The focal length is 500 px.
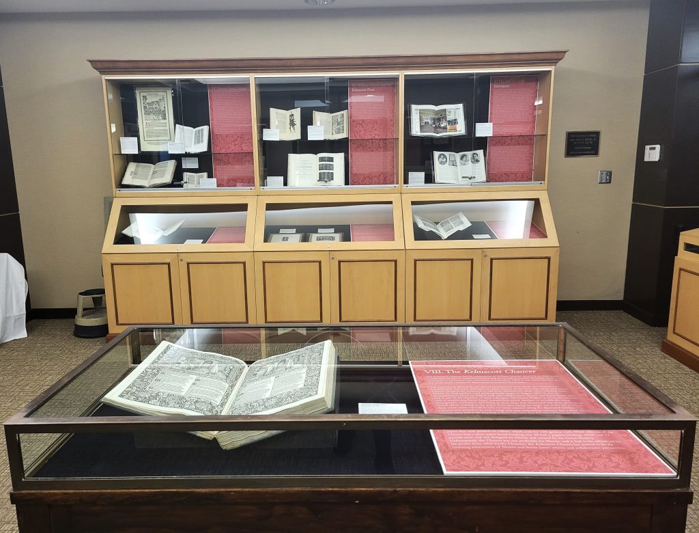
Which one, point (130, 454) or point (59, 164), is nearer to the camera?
point (130, 454)

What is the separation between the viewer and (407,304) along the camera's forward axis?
387 cm

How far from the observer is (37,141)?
14.4ft

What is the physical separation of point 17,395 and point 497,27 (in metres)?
4.50

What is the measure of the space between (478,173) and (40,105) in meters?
3.80

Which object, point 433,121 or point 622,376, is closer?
point 622,376

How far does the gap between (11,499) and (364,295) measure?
2.90 metres

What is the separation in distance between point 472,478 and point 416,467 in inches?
5.1

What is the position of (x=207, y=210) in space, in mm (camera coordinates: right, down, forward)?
(-1173, -464, 4121)

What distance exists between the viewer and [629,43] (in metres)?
4.27

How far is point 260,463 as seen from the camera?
3.91 ft

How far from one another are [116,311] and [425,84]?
300cm

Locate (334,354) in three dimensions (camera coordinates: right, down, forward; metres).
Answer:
(-0.05, 0.30, 1.71)

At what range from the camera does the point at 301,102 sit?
398 centimetres

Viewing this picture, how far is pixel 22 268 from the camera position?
4.05 meters

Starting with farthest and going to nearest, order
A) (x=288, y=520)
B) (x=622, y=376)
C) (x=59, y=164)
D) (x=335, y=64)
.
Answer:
(x=59, y=164)
(x=335, y=64)
(x=622, y=376)
(x=288, y=520)

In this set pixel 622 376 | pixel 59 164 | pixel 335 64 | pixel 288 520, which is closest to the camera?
pixel 288 520

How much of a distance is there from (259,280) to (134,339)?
2.03 meters

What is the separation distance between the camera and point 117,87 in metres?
3.96

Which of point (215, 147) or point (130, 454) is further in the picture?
point (215, 147)

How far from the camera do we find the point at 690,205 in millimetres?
4000

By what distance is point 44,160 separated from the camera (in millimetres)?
4434

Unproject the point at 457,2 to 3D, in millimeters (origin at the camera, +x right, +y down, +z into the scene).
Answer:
(887, -2164, 4102)
